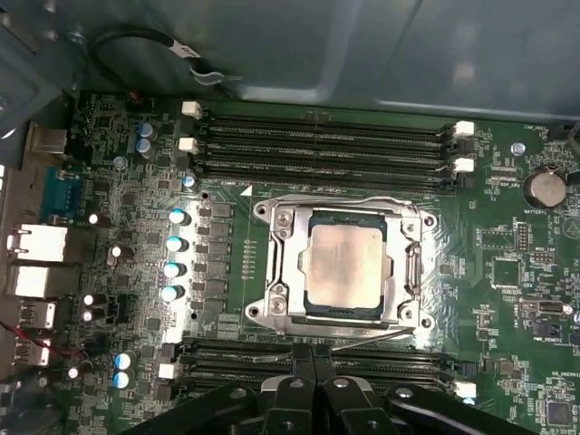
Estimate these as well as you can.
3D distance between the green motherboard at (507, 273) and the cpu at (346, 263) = 9.3 centimetres
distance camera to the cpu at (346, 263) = 19.0 centimetres
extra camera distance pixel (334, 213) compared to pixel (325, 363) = 6.4 centimetres
